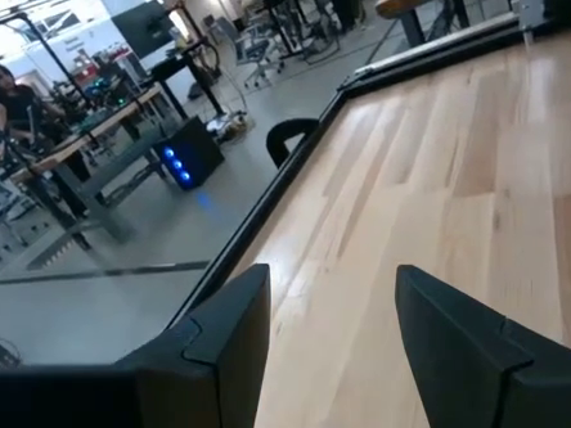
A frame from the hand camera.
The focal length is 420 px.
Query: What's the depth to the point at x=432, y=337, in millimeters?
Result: 83 millimeters
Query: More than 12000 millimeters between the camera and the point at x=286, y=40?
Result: no
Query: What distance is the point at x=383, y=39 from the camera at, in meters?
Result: 4.586 meters
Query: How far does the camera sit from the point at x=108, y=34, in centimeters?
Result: 432.8 centimeters
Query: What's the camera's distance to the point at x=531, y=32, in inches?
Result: 23.1 inches
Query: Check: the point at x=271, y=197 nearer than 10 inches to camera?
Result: no
